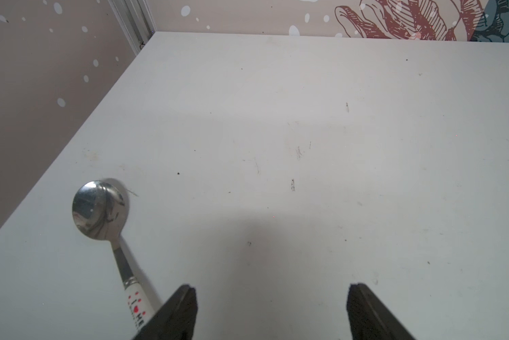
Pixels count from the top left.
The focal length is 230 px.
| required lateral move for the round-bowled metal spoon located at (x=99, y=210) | left |
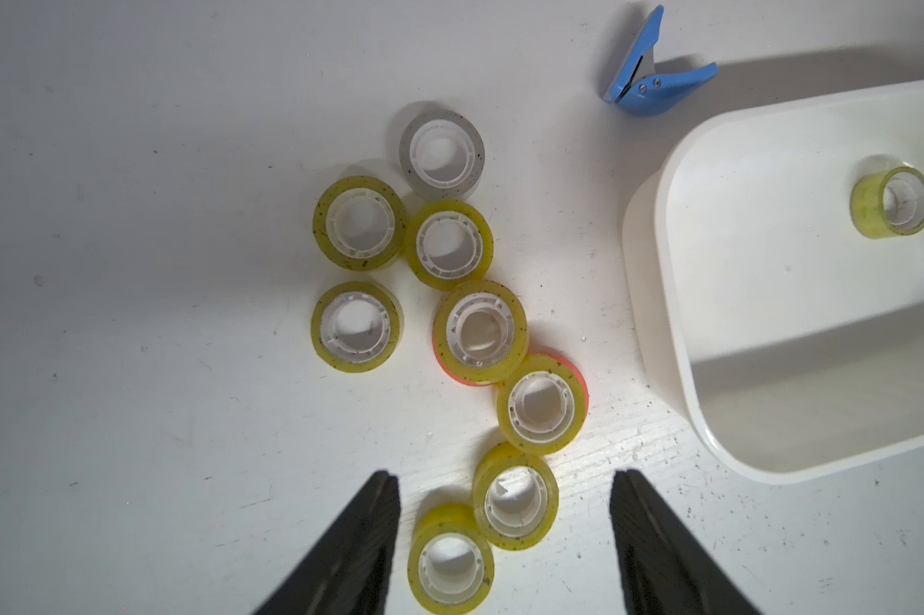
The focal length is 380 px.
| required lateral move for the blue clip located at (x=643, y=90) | right |
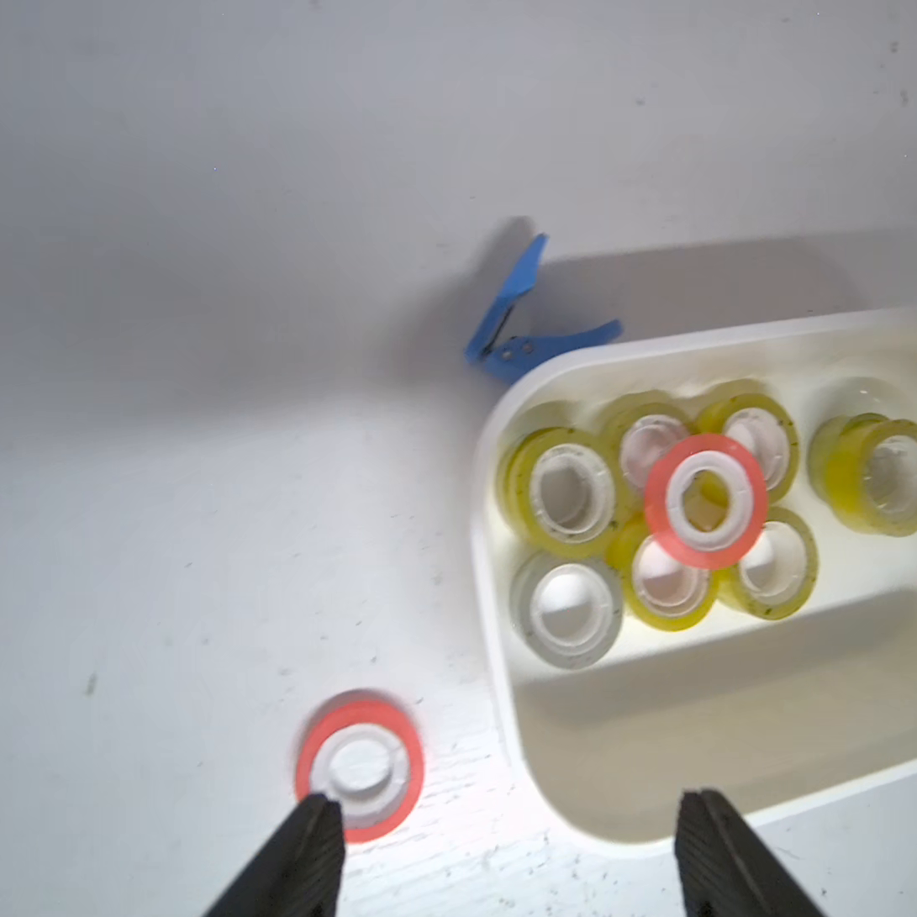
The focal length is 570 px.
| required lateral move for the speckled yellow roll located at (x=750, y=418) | right |
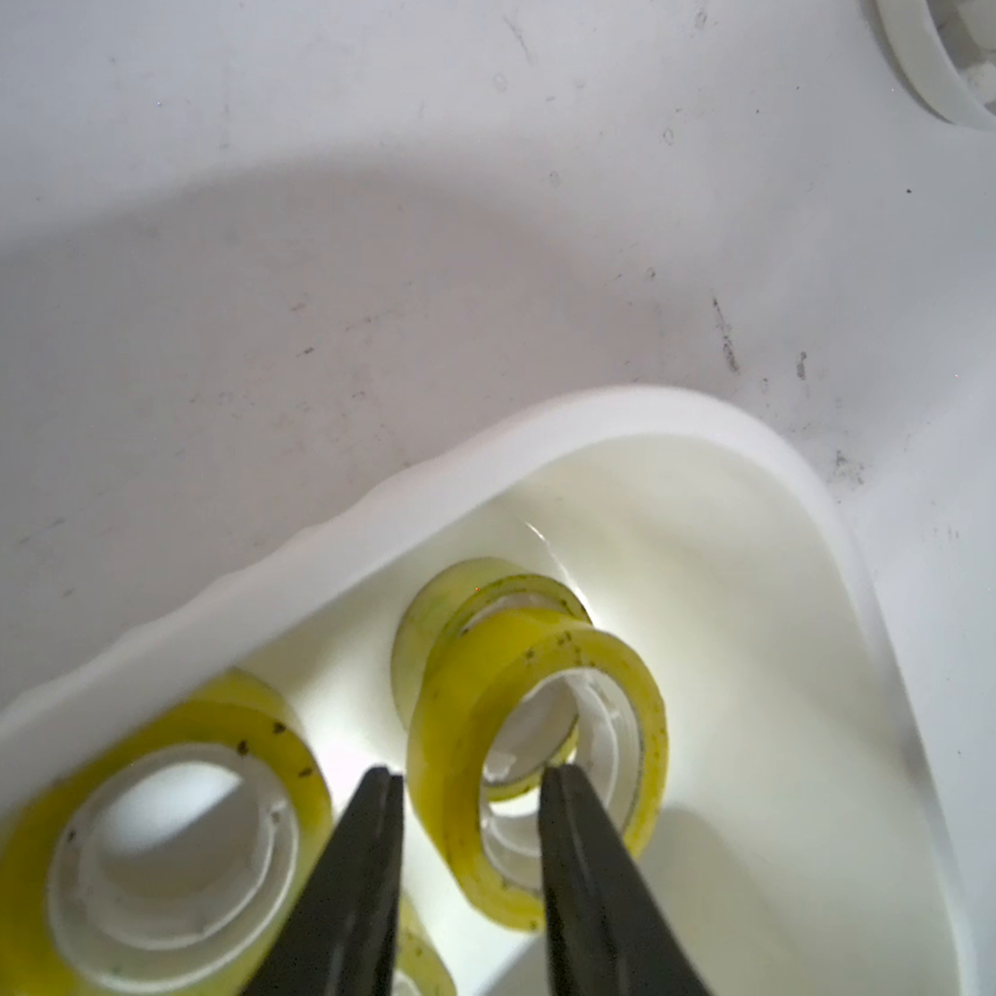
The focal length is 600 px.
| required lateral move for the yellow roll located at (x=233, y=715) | left |
